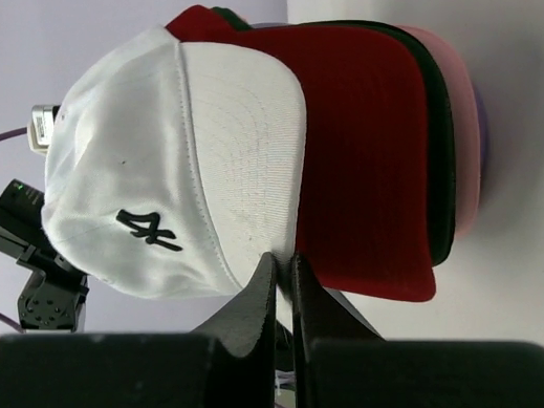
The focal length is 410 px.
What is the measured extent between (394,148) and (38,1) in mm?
832

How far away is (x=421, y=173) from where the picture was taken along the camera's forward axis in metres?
0.198

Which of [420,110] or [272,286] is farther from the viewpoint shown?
[420,110]

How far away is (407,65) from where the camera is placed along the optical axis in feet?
0.646

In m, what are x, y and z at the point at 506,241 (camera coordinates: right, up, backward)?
(0.147, -0.024, -0.248)

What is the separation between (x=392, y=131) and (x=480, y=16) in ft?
0.405

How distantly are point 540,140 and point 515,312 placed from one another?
4.33 inches

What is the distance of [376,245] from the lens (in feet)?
0.658

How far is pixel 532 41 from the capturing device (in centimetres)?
21.3

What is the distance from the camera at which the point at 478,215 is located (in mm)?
273

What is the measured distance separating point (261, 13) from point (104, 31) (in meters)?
0.307

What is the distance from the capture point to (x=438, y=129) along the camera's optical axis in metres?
0.198

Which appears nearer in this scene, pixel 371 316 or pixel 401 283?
pixel 401 283

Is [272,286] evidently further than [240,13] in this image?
No

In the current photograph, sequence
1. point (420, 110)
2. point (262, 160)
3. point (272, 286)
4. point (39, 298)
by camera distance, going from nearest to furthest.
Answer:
point (272, 286)
point (262, 160)
point (420, 110)
point (39, 298)

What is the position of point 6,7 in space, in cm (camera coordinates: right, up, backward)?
(-48.2, 35.7, -77.0)

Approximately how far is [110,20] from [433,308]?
0.773 m

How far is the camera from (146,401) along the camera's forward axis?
32mm

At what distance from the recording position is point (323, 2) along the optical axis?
0.575 m

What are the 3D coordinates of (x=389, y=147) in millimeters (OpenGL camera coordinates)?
(58, 28, -199)

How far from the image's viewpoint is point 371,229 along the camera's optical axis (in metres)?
0.200

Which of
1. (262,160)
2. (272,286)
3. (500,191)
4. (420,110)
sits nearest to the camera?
(272,286)

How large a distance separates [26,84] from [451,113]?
32.53 inches
